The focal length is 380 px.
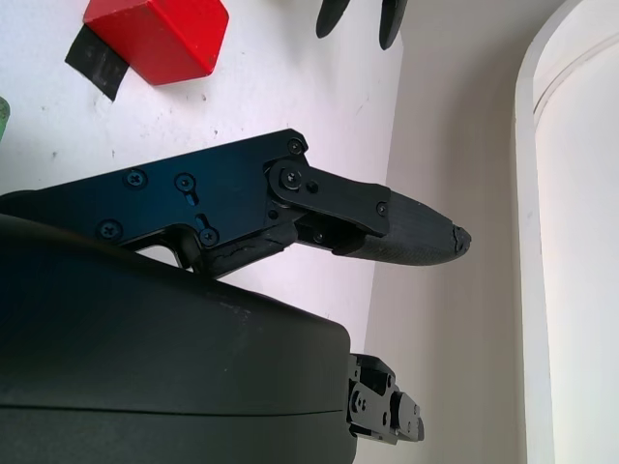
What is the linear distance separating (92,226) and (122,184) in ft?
0.03

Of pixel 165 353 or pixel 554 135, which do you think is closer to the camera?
pixel 165 353

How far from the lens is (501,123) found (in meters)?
0.82

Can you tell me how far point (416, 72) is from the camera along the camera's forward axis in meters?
0.88

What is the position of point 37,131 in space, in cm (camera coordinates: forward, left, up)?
(17.6, 13.1, 4.7)

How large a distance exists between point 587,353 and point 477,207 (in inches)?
12.56

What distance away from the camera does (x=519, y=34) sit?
0.89m

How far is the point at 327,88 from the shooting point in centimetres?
48.5

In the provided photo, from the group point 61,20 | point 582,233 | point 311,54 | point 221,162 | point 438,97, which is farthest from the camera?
point 438,97

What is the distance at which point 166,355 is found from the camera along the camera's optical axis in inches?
2.37

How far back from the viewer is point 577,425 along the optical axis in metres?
0.62

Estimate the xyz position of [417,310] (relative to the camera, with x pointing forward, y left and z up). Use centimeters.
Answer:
(69.8, -18.3, -14.3)

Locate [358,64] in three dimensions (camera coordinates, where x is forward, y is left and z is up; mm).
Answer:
(592, -64, 264)

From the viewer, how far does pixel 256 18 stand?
33.9 cm

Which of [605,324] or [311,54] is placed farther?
[605,324]

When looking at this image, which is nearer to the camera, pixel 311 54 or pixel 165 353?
pixel 165 353

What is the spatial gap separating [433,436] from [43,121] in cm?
68.0

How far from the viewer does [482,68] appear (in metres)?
0.87

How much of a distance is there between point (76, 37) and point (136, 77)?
0.04 m

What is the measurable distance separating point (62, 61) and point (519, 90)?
32.52 inches

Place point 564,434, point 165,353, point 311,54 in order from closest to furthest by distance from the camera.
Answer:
point 165,353 → point 311,54 → point 564,434

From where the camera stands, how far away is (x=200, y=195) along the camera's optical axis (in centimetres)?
8.1
